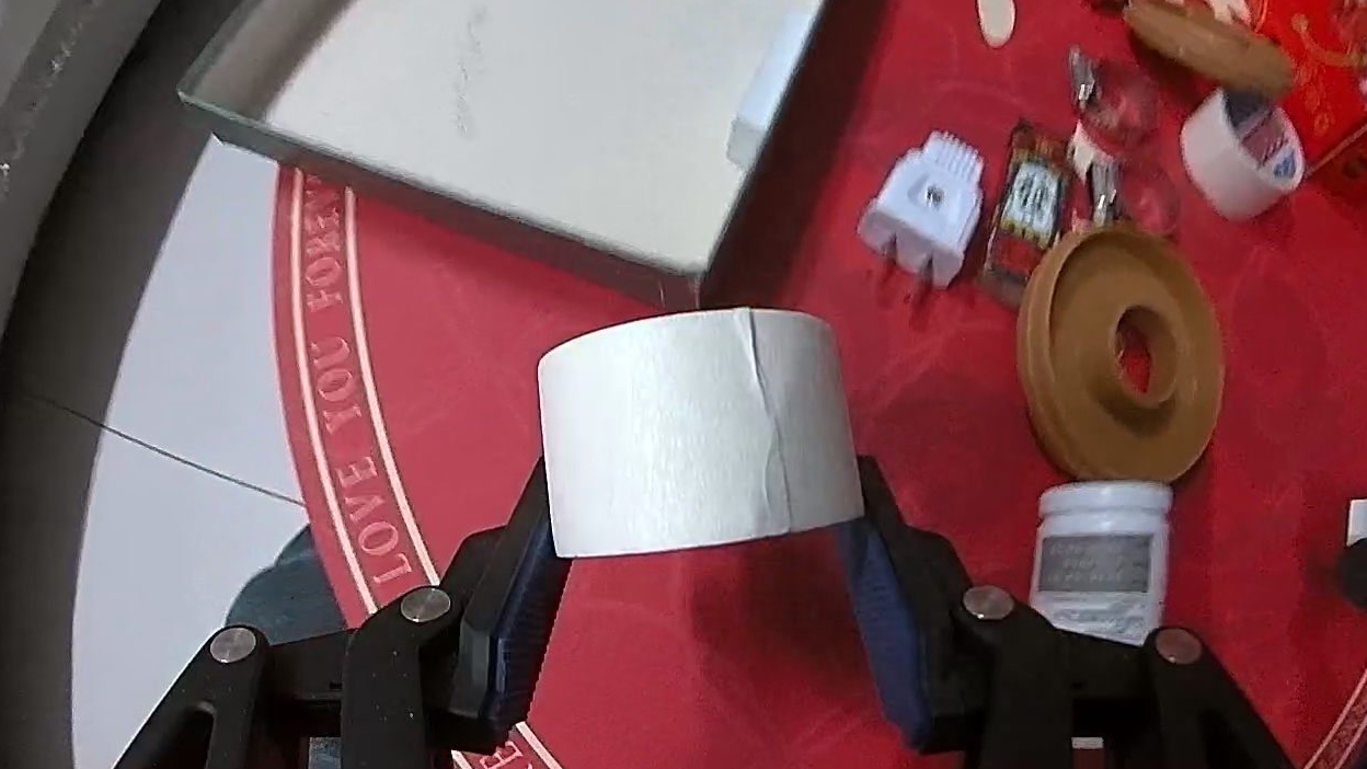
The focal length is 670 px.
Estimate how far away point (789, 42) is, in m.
0.195
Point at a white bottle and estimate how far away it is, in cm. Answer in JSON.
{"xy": [1101, 535], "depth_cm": 13.9}
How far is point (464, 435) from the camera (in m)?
0.179
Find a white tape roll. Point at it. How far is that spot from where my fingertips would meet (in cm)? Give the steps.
Where the fingertips would meet: at (702, 482), depth ≈ 13.1 cm
White tape roll: at (687, 431), depth ≈ 8.3 cm
Ahead = object depth - fingertip depth = 8.3 - 13.1 = -4.8 cm
Right of the fingertips ≈ -0.2 cm
Down from the fingertips ≈ -1.9 cm
Straight-line distance = √(ahead² + right² + down²) = √((-4.8)² + (-0.2)² + (-1.9)²) = 5.2 cm
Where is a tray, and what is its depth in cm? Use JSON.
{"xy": [523, 41], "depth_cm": 22.2}
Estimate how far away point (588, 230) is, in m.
0.198
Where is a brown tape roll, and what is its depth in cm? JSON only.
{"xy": [1106, 277], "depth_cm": 18.4}
